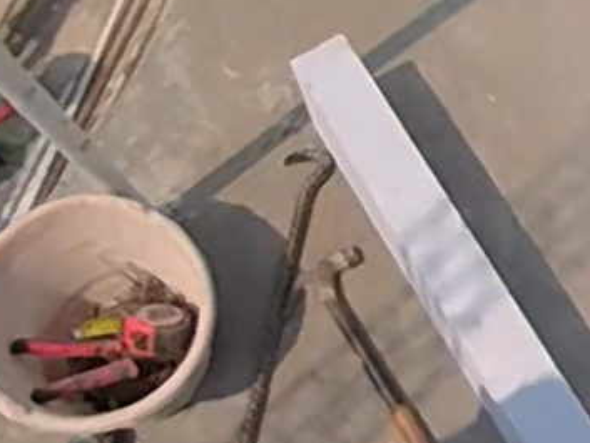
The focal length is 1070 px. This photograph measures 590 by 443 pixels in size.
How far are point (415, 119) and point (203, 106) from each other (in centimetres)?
30.7

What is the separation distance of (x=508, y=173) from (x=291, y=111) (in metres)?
0.32

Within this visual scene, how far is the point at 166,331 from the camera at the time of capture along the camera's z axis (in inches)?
53.47

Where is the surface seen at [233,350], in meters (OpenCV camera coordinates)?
(-0.078, 0.167, 1.421)

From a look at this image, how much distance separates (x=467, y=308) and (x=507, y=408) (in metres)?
0.12

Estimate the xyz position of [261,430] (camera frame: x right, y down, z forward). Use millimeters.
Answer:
(-39, 262, 1367)

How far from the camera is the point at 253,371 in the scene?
1.40 metres

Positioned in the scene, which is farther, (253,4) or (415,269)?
(253,4)

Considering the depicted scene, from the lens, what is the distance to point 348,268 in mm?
1415

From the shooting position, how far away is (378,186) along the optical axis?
123.6cm

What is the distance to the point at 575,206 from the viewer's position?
140.7 cm

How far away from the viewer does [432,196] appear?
1213 millimetres

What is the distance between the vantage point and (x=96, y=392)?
1326mm

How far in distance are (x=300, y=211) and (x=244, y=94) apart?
20.6cm

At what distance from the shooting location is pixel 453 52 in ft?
5.01

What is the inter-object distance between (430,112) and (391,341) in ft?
1.08

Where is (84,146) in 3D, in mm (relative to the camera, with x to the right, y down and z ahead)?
(-222, -82, 1189)

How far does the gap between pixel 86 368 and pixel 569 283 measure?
621mm

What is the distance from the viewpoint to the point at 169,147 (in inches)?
61.01
